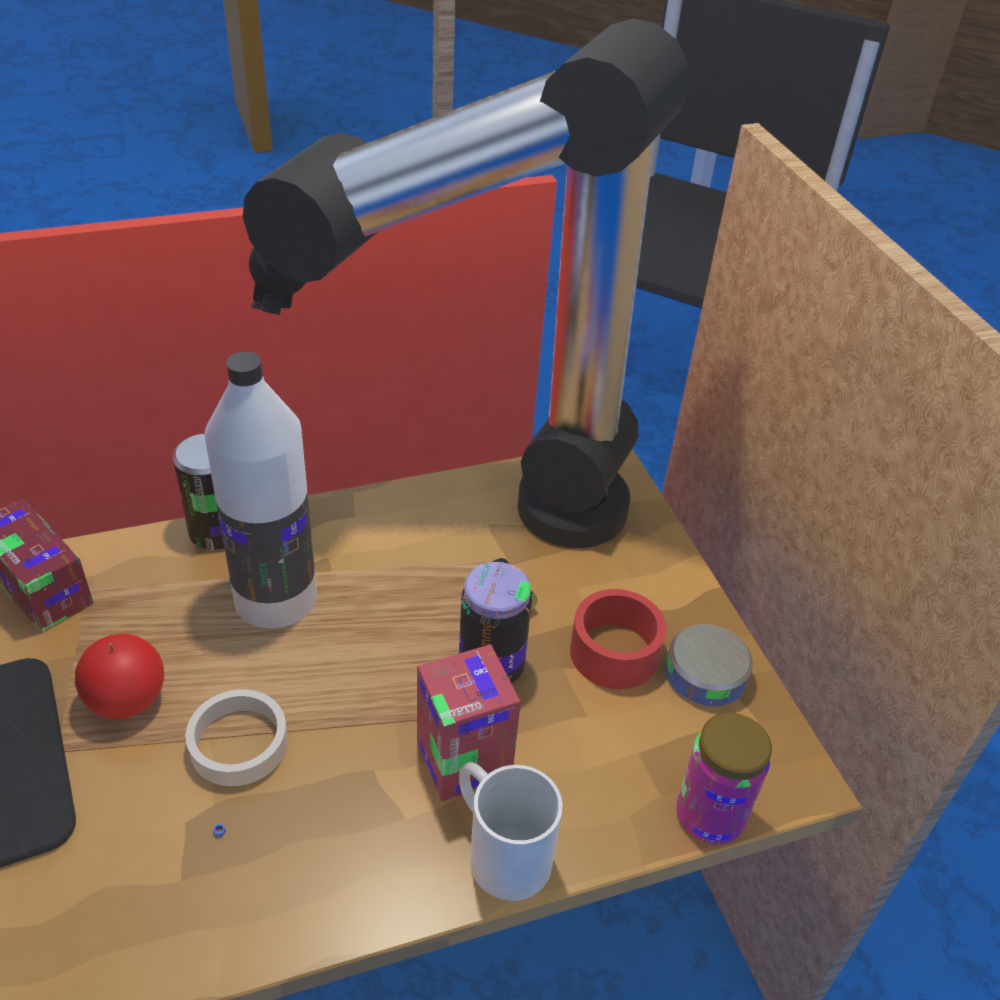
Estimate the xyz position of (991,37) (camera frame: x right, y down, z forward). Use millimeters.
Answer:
(1563, -1471, 3371)

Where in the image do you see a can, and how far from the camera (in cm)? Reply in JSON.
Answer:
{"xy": [708, 665], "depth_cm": 106.5}

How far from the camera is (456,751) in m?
0.928

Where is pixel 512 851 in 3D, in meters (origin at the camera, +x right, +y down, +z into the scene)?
(0.010, 0.283, 0.854)

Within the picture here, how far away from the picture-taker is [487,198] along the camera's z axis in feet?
4.774

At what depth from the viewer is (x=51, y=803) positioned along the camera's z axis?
0.943 m

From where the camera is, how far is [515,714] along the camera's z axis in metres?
0.927

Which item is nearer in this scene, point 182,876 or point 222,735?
point 182,876

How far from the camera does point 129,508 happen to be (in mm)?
1615

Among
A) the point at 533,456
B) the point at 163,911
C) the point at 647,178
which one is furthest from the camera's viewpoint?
the point at 533,456

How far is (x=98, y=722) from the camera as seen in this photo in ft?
3.338

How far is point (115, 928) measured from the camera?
87.5 centimetres

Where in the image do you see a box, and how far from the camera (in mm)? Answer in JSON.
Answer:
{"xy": [39, 568], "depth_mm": 1062}

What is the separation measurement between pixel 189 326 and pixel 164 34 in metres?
2.995

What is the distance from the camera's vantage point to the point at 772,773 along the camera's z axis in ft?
3.340

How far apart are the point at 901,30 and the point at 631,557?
9.323 ft

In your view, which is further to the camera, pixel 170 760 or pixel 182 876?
pixel 170 760

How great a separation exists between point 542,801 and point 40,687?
0.505 m

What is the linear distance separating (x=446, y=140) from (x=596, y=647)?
19.70 inches
